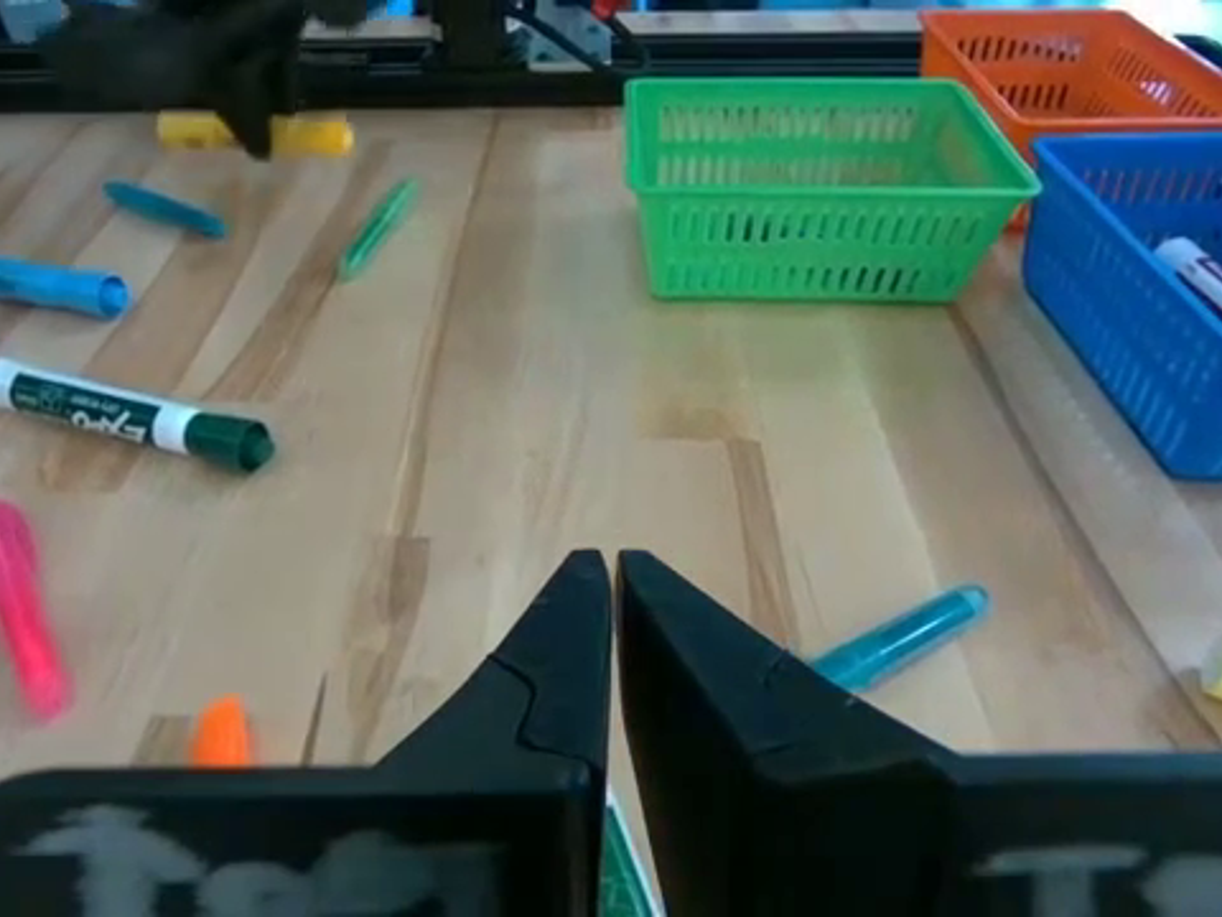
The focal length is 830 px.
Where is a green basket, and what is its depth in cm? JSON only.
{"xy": [831, 189], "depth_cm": 30.5}
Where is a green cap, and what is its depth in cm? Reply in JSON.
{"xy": [230, 441], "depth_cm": 27.5}
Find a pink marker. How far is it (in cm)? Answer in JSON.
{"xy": [3, 543], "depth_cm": 25.2}
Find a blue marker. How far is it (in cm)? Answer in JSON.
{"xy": [44, 284], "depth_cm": 34.9}
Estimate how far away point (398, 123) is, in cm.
49.6
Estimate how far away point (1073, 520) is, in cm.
26.0
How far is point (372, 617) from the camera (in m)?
0.240
